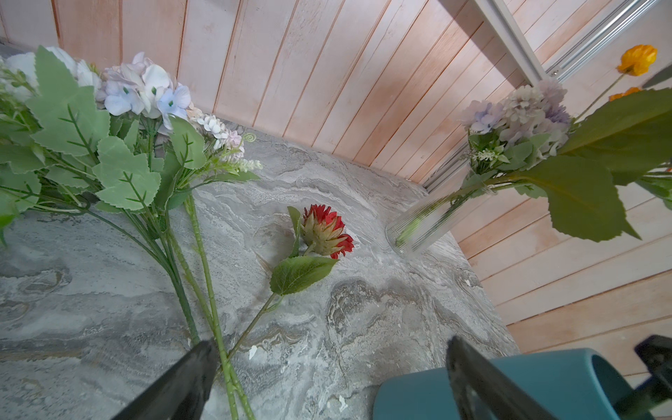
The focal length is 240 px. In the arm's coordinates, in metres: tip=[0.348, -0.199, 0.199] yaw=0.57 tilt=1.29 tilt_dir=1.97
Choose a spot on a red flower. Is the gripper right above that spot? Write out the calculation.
Red flower: at (327, 231)
Spot straight below the gripper: (218, 416)
Error right in the image ≈ 0.073 m
Error up in the image ≈ 0.185 m
Image right, in the arm's axes = (cos(yaw), sin(yaw)) = (cos(0.57), sin(0.57)) = (0.842, 0.540)
Image up, in the arm's axes = (-sin(yaw), cos(yaw)) = (-0.540, 0.842)
Move = error right × image right + error up × image up = 0.073 × (0.842, 0.540) + 0.185 × (-0.540, 0.842) = (-0.038, 0.195) m
Target = tip + move = (0.348, -0.199) + (-0.038, 0.195) = (0.310, -0.004) m
Length of the move = √((-0.038)² + 0.195²) = 0.199 m
Lined up (within 0.02 m)? 0.199 ≥ 0.02, so no
